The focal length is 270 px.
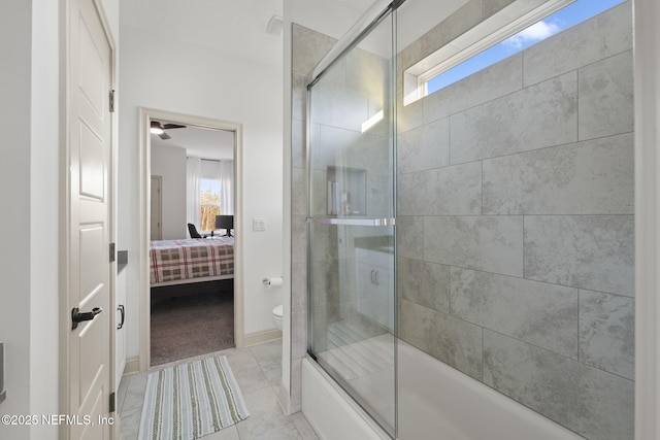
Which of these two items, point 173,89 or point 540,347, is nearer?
point 540,347

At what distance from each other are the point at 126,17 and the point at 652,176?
3.21 meters

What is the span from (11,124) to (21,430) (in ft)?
2.26

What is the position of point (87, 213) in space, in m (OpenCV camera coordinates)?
(-0.98, -0.02, 1.10)

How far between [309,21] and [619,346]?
2.34m

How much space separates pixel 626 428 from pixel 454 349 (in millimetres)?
740

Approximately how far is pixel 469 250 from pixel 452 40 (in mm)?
1291

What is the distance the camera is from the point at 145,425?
166cm

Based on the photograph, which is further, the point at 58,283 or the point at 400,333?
the point at 400,333

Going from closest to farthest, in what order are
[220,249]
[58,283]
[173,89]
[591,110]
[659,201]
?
[659,201]
[58,283]
[591,110]
[173,89]
[220,249]

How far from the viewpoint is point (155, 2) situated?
2.06 m

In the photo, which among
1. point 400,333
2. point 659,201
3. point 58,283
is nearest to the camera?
point 659,201

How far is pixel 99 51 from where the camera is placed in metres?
1.27

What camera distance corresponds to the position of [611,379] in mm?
1068

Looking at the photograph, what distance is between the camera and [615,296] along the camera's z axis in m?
1.06

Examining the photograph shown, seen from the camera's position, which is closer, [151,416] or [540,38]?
[540,38]

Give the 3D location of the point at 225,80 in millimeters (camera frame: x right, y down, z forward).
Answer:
(-1029, -1369, 2670)

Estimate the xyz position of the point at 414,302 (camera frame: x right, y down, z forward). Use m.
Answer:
(0.61, 0.60, 1.97)

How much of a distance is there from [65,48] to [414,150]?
1.84 meters

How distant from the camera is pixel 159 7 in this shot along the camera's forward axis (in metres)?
2.11

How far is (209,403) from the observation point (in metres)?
1.86

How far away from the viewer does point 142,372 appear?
7.37ft

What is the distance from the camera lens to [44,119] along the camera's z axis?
0.72 metres
